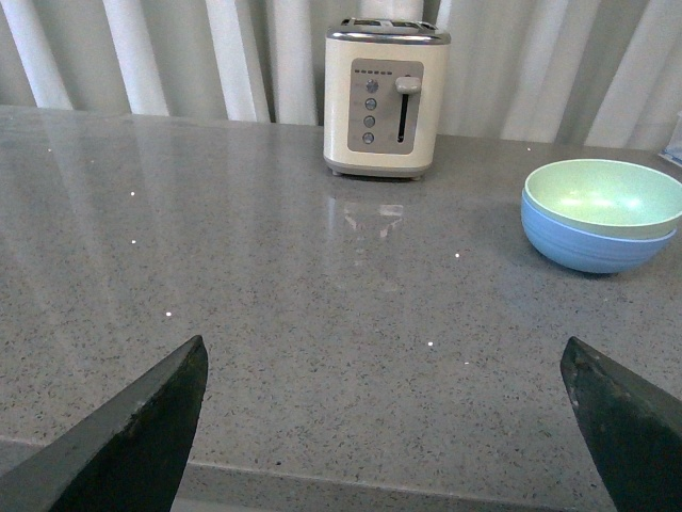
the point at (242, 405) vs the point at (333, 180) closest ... point at (242, 405)
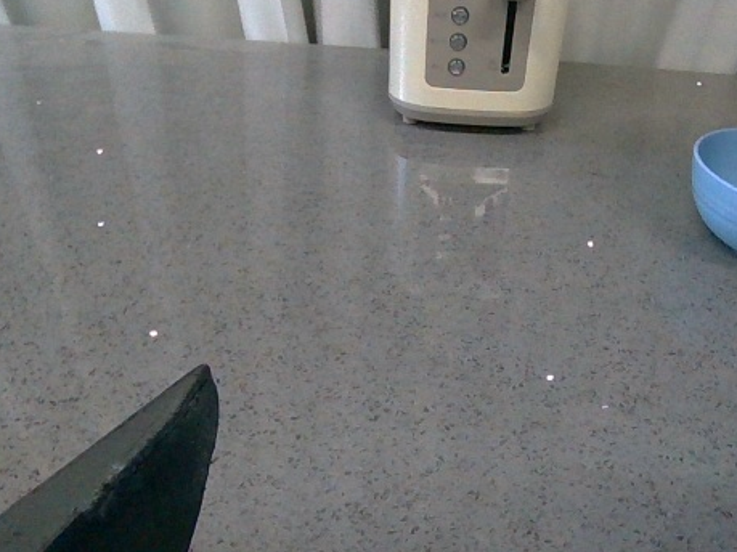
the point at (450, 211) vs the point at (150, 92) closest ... point at (450, 211)
